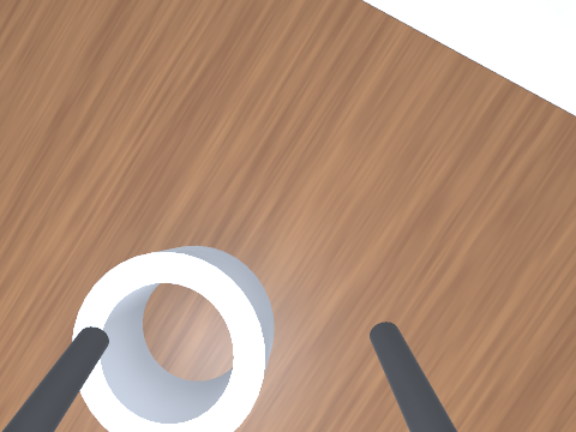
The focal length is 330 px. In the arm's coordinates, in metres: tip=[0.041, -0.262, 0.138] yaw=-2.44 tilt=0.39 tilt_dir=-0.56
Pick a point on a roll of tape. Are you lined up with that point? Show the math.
Roll of tape: at (135, 372)
Going straight down, the gripper lands at: (271, 283)
Offset right in the picture ~ -0.084 m
Offset up in the picture ~ -0.051 m
Picture right, in the arm's axes = (cos(yaw), sin(yaw)) = (cos(-2.44), sin(-2.44)) = (-0.764, -0.645)
Picture up, in the arm's axes = (-sin(yaw), cos(yaw)) = (0.645, -0.764)
Move = offset right * picture right + offset up * picture up = -0.084 * (-0.764, -0.645) + (-0.051) * (0.645, -0.764) = (0.031, 0.093) m
Goal = tip + move = (0.041, -0.262) + (0.031, 0.093) = (0.072, -0.169) m
Length of the move = sqrt(0.031**2 + 0.093**2) = 0.098 m
Lined up (within 0.02 m)? 0.098 >= 0.02, so no
